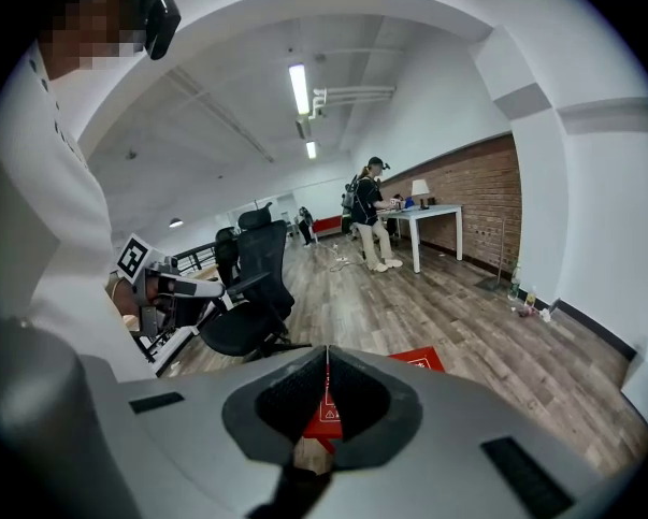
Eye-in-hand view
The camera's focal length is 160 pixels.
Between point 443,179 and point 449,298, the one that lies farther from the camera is point 443,179.
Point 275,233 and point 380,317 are 1.09 metres apart.
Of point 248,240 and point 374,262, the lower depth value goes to point 248,240.
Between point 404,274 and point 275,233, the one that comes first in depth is point 275,233.
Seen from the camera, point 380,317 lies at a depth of 1.32 metres.
